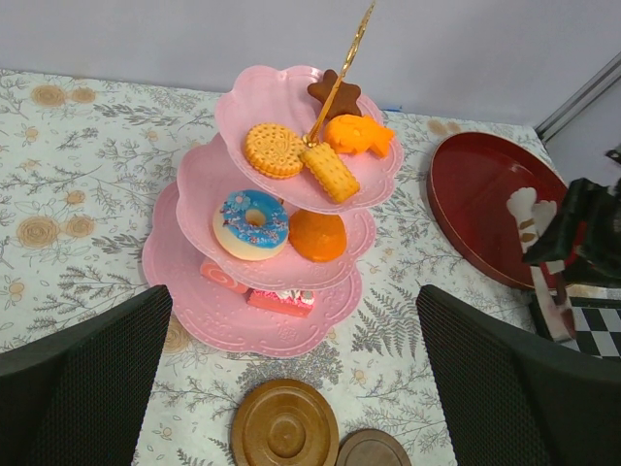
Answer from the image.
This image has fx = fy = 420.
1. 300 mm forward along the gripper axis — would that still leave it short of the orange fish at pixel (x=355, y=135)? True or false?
false
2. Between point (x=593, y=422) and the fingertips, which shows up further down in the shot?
point (x=593, y=422)
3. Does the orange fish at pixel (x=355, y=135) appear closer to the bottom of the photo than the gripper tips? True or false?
false
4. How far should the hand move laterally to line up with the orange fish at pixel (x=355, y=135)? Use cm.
right 4.6 cm
